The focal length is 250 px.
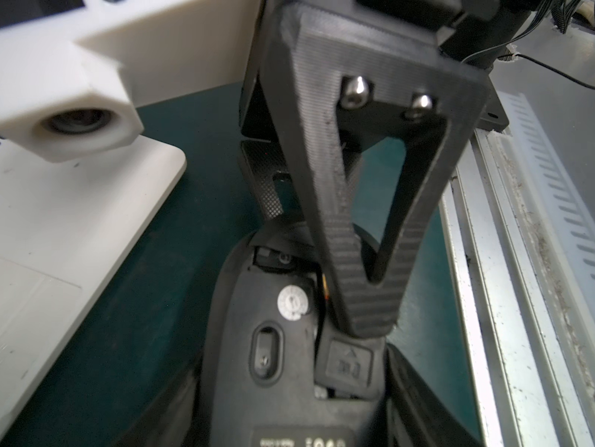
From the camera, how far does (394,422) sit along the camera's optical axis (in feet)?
0.24

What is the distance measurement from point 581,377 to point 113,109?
239 mm

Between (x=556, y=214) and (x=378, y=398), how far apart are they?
0.778 ft

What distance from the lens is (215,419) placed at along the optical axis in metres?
0.06

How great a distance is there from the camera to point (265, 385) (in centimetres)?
6.5

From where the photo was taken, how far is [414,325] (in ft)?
0.45

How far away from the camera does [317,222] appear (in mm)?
65

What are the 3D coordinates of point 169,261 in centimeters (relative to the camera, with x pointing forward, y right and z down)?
(12.7, -6.4, 1.8)

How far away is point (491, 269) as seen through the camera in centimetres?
16.4

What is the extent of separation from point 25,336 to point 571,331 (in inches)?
10.86

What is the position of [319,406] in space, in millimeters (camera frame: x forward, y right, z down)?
(65, 6, 44)

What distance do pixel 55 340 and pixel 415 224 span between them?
0.452 ft

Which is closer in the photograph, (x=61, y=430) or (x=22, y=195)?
(x=61, y=430)

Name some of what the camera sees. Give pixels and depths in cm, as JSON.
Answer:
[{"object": "black mouse", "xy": [245, 294], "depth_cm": 7.3}]

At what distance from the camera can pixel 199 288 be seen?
0.12 m

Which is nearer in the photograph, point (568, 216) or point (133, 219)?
point (133, 219)

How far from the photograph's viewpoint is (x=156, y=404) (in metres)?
0.07

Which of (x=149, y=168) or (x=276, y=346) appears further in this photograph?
(x=149, y=168)
